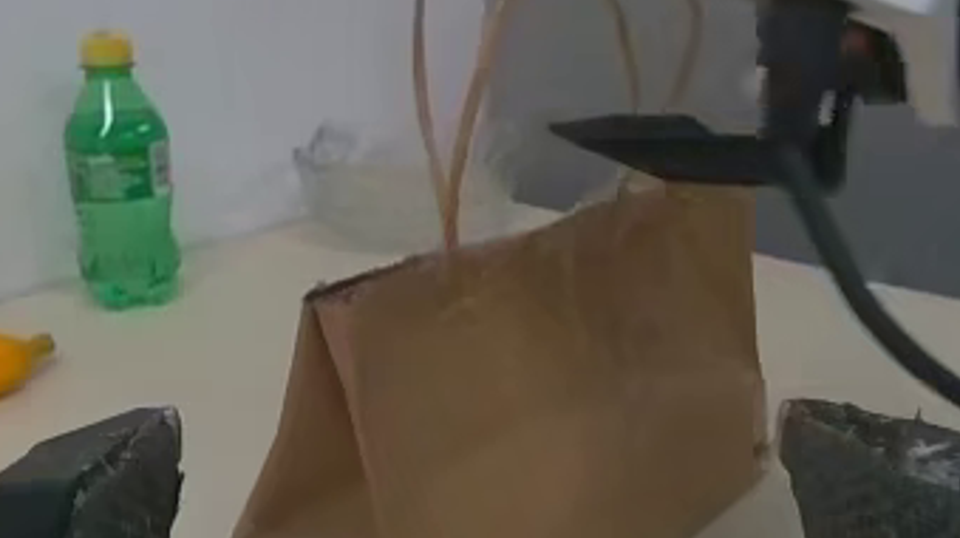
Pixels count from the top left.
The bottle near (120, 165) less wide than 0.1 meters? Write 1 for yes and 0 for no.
1

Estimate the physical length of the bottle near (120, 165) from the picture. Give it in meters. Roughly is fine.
Probably 0.17 meters.

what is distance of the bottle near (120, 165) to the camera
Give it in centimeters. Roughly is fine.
I'd estimate 65 centimeters.

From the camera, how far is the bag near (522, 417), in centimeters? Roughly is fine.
Somewhere near 34 centimeters.

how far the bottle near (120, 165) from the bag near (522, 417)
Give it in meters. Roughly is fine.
Somewhere around 0.39 meters.

